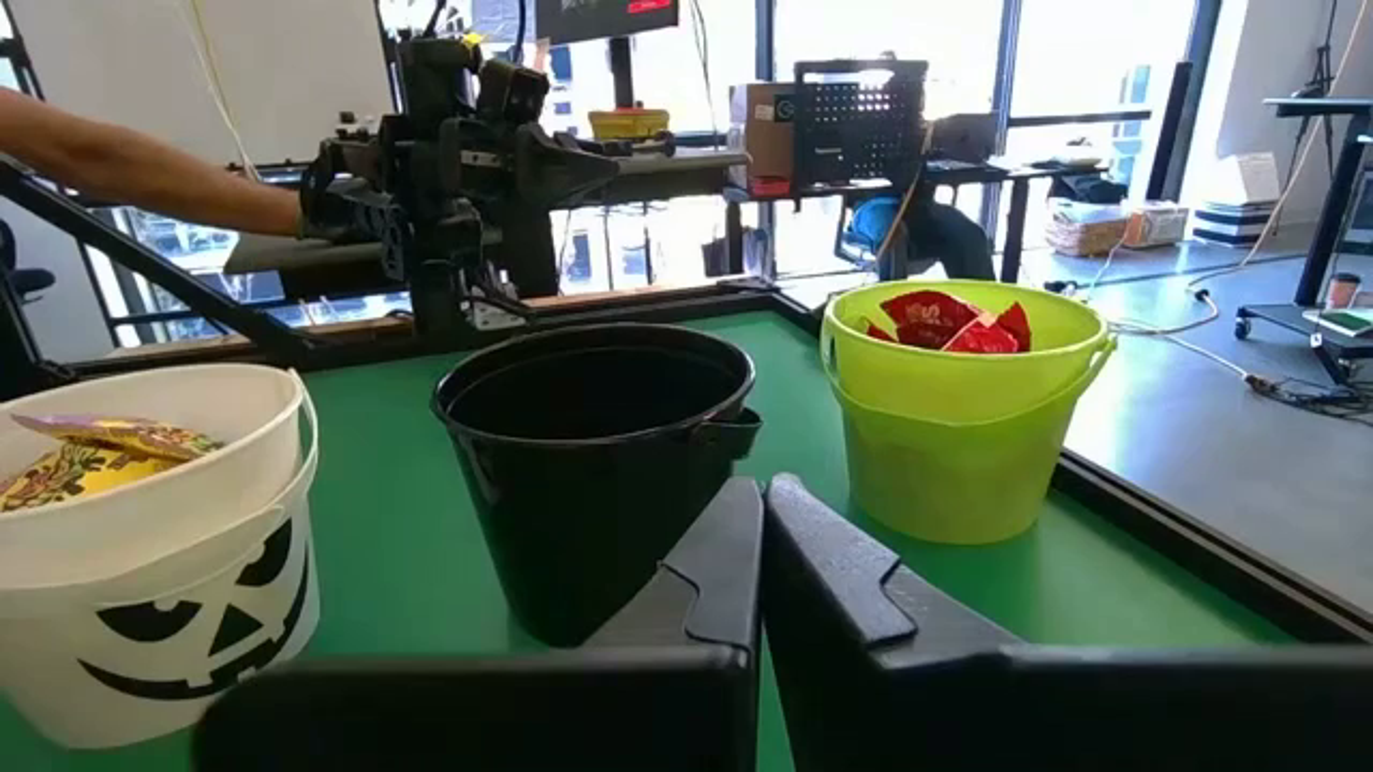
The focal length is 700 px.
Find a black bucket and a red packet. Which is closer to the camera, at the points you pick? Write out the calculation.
Black bucket: at (584, 528), depth ≈ 28.1 cm
Red packet: at (1013, 320), depth ≈ 38.2 cm
Depths: 28.1 < 38.2
Answer: black bucket
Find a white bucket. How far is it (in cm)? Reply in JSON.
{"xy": [131, 642], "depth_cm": 26.0}
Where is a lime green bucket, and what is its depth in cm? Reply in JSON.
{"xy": [923, 384], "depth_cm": 34.1}
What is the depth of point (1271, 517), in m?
1.90
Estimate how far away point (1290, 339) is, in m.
3.14
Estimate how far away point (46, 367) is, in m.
0.63
